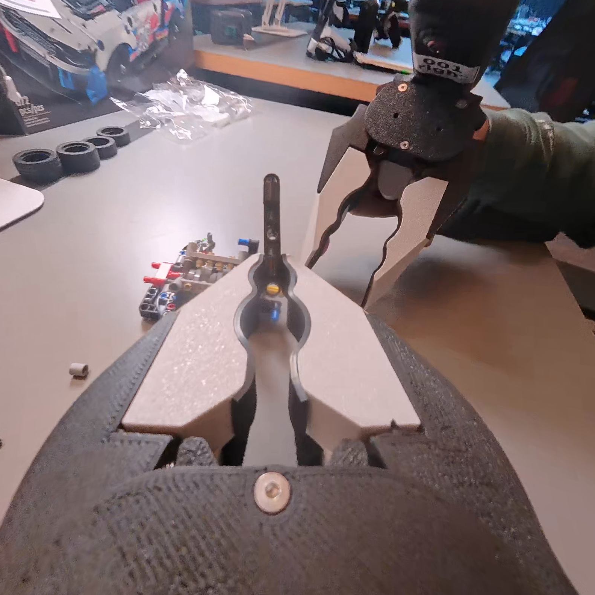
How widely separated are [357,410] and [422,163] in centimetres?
20.1

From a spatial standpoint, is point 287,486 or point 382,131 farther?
point 382,131

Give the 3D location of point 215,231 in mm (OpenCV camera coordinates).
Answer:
(-86, -69, 307)

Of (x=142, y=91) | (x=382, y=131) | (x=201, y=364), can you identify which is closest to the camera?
(x=201, y=364)

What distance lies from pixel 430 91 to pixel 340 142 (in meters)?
0.066

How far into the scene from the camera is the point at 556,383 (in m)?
0.243

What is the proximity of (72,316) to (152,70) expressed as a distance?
21.45 inches

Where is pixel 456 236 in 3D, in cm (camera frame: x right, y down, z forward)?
(18.2, -7.2, 36.3)

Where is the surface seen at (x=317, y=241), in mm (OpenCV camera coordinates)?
(13, -42, 223)

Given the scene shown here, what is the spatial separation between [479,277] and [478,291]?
0.022 m

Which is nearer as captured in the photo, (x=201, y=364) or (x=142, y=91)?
(x=201, y=364)

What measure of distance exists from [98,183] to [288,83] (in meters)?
0.479

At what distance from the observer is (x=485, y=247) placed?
0.361 metres

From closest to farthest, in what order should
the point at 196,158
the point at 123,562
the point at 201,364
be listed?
1. the point at 123,562
2. the point at 201,364
3. the point at 196,158

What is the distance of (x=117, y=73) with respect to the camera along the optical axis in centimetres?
46.7

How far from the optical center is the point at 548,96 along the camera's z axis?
899 mm

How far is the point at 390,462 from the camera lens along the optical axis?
61 millimetres

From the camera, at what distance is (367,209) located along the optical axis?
0.274 metres

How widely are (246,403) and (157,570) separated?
0.034m

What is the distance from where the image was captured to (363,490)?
0.053m

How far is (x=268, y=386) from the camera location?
20.3cm

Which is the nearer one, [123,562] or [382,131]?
[123,562]

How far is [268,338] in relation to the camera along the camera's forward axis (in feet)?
0.750
